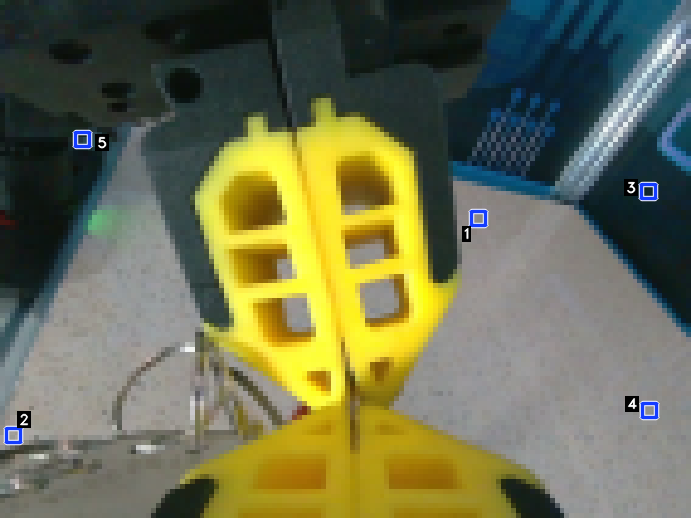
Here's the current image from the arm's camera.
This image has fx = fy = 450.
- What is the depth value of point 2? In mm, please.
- 250 mm
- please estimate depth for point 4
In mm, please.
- 438 mm
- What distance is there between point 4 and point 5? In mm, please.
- 633 mm
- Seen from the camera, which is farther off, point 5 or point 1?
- Point 1
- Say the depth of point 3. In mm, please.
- 709 mm
